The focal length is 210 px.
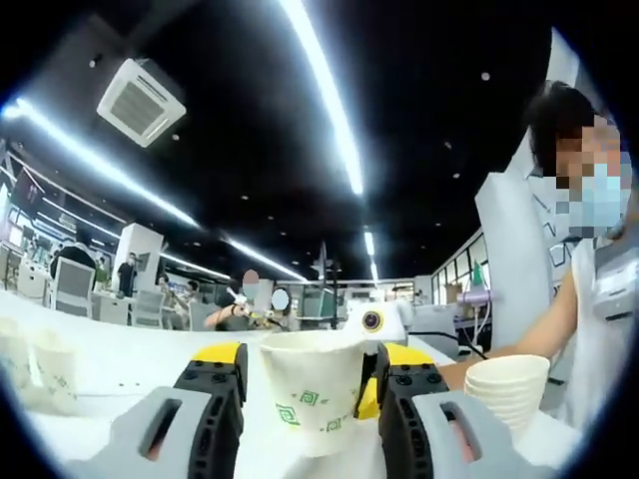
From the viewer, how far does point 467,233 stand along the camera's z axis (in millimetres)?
3938

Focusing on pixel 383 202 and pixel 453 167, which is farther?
pixel 383 202

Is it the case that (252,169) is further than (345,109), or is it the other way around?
(252,169)

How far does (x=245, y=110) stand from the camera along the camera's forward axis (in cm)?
179.3

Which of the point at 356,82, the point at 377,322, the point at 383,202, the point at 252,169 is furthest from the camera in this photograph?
the point at 383,202

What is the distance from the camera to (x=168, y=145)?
2.055 meters

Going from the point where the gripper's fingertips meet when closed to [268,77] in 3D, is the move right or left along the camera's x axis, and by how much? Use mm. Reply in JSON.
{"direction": "left", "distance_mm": 453}

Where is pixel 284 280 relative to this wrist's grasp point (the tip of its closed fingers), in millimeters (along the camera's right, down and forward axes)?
(-970, 897, 6005)

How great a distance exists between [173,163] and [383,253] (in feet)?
16.312

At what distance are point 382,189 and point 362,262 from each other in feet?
10.045

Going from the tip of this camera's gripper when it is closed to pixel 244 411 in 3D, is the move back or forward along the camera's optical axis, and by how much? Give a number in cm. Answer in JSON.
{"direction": "forward", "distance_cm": 12.1}

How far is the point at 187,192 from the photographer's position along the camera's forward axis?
3.054 m

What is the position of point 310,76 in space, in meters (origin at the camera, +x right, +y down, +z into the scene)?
(-0.065, -1.573, 1.457)

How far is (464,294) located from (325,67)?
282.9cm

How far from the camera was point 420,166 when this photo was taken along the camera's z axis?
2428mm

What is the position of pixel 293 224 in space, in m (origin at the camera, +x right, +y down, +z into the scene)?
(-0.467, -0.476, 4.065)

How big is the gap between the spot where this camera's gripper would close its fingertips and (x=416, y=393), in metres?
0.076

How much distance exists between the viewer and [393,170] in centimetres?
258.0

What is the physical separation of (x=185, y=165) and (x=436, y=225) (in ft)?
15.104

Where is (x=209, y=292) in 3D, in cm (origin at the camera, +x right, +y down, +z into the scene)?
(-310.1, 127.0, 543.4)

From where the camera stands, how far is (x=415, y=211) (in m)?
3.433

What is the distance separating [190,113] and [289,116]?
1.155 meters

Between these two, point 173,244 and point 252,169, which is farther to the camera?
point 173,244

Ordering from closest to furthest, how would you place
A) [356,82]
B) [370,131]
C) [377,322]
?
[377,322] → [356,82] → [370,131]

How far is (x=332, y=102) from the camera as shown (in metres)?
1.503

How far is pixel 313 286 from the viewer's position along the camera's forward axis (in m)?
5.984

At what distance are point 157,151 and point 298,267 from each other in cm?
473.9
